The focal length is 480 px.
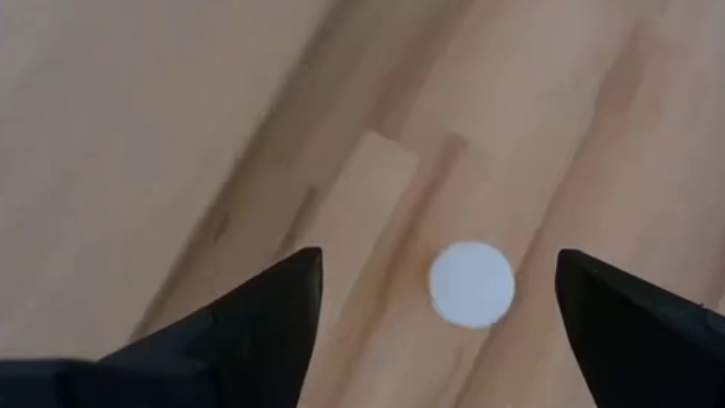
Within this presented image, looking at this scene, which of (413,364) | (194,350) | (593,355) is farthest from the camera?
(413,364)

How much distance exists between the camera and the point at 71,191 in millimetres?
269

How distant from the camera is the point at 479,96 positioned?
0.319 m

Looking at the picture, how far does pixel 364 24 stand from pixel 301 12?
60mm

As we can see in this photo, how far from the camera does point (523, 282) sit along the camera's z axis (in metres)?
0.311

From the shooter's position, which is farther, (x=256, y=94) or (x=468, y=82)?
(x=468, y=82)

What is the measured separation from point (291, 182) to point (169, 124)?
0.264 feet

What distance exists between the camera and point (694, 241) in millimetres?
312

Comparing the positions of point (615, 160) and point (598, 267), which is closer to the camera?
point (598, 267)

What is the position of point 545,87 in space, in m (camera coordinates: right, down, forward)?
(0.128, -0.082, 0.319)

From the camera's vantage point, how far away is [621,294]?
7.8cm

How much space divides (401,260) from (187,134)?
0.150m

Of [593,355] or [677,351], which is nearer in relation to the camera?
[677,351]

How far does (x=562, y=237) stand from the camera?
31.3cm

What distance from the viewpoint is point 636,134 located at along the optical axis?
31.7 cm

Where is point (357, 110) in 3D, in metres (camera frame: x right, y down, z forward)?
(-0.003, -0.062, 0.318)

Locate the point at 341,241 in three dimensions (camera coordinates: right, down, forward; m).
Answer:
(-0.013, 0.024, 0.313)

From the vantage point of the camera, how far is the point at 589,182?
0.315m

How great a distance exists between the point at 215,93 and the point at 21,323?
0.516 ft

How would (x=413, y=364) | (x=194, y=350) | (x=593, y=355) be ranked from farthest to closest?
1. (x=413, y=364)
2. (x=593, y=355)
3. (x=194, y=350)

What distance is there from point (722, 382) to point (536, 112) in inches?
11.21

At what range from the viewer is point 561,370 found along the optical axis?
1.009ft

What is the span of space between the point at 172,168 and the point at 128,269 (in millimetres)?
59
